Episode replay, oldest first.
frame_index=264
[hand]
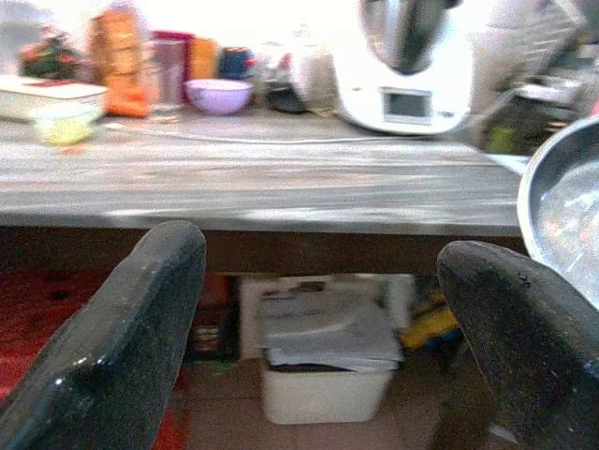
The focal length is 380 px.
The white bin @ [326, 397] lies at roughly 86.9 centimeters from the camera.
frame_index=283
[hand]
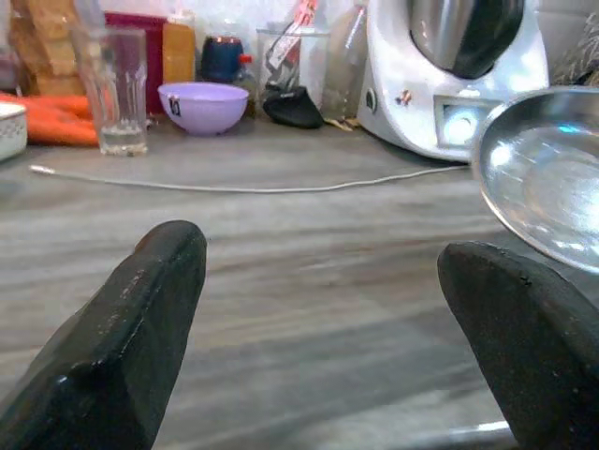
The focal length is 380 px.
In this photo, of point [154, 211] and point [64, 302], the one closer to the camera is point [64, 302].
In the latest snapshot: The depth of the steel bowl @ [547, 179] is 25.8 centimeters.
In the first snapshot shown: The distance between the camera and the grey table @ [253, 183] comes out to 47.7 centimeters.
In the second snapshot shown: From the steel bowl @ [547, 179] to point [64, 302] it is 32.6 centimeters.
